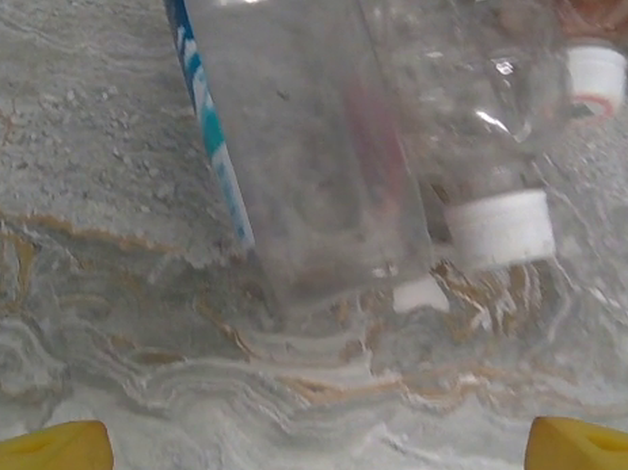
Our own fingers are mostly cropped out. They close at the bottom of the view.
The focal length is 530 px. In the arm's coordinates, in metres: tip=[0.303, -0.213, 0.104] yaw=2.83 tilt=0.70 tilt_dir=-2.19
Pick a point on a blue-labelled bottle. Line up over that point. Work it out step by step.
Blue-labelled bottle: pixel (270, 35)
Spot straight below the gripper: (252, 410)
Error right in the image ≈ -0.004 m
Error up in the image ≈ 0.103 m
Image right, in the arm's axes = (cos(yaw), sin(yaw)) = (cos(2.83), sin(2.83)) = (-0.952, 0.307)
Image up, in the arm's axes = (-sin(yaw), cos(yaw)) = (-0.307, -0.952)
Move = error right · image right + error up · image up = -0.004 · (-0.952, 0.307) + 0.103 · (-0.307, -0.952) = (-0.028, -0.099) m
New position = tip + move = (0.303, -0.213) + (-0.028, -0.099) = (0.275, -0.312) m
Distance to move = √((-0.028)² + (-0.099)²) = 0.103 m
Already lined up (within 0.02 m)? 0.103 ≥ 0.02, so no
